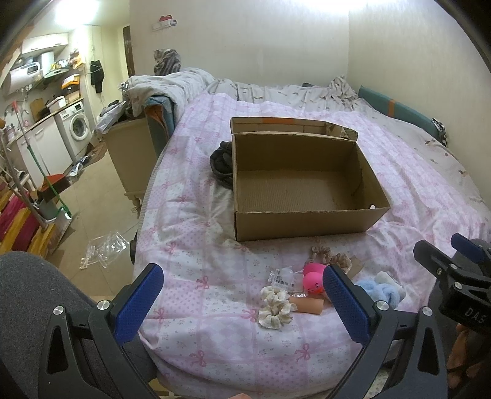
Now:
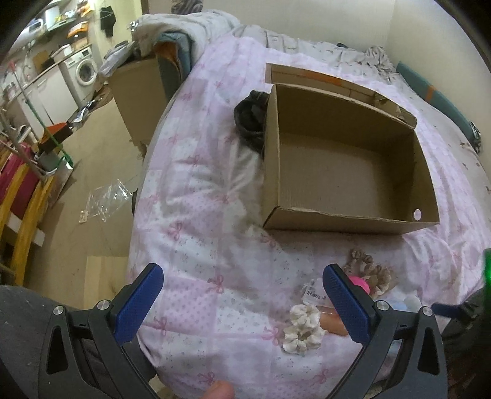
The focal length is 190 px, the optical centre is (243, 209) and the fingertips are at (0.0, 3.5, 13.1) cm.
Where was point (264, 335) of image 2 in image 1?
[243, 315]
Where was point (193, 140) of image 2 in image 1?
[180, 184]
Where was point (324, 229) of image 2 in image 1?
[288, 235]
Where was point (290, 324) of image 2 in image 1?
[264, 306]
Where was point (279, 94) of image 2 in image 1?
[238, 141]
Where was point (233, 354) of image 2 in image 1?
[220, 330]
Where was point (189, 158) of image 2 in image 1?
[178, 198]
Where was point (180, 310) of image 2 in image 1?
[175, 301]
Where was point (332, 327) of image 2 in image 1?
[304, 307]
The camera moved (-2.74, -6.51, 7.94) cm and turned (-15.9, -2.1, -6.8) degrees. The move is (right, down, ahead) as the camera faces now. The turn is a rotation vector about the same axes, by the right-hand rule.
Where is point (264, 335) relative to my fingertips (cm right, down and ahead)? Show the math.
Same point in image 1: (243, 315)
Lens distortion: too large to triangulate
Depth by eye ~ 17.4 cm
Right of the camera ~ 2.4 cm
Down from the camera ~ 13.9 cm
From the fingertips = (right, down, depth) - fingertips = (2.4, 13.9, 17.4) - (0.0, 3.5, 13.1) = (2.4, 10.4, 4.3) cm
If I closed now, would that point be between the fingertips? no
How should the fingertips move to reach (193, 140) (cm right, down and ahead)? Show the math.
Same point in image 1: (180, 184)
Lens distortion: too large to triangulate
Depth by eye ~ 32.1 cm
Right of the camera ~ -9.1 cm
Down from the camera ~ -12.5 cm
From the fingertips = (right, down, depth) - fingertips = (-9.1, -12.5, 32.1) - (0.0, 3.5, 13.1) = (-9.1, -16.0, 19.0) cm
If I closed now, would that point be between the fingertips? no
